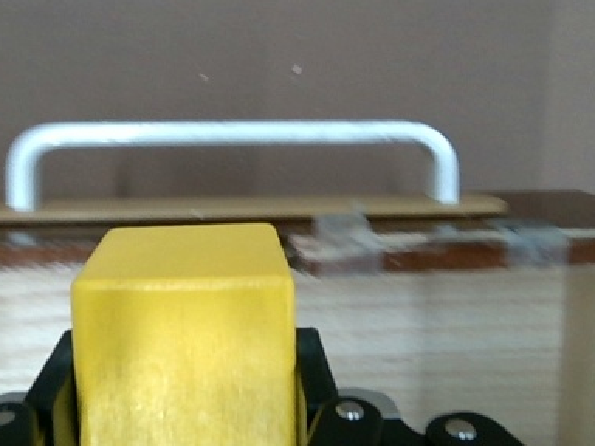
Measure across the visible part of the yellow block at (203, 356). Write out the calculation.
Physical size ≈ 5.0 cm
Opposite edges: (74, 362), (297, 353)
Size in the image = √((297 - 74)² + (362 - 353)²) = 223 px
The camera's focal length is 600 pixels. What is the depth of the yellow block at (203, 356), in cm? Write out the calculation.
Depth = focal length × physical size / size in the image = 600 × 5.0 / 223 = 13.5 cm
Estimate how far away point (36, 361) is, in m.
0.250
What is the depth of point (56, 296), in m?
0.249
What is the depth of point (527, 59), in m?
0.366
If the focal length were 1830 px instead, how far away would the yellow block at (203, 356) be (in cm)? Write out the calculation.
Depth = focal length × physical size / size in the image = 1830 × 5.0 / 223 = 41.0 cm
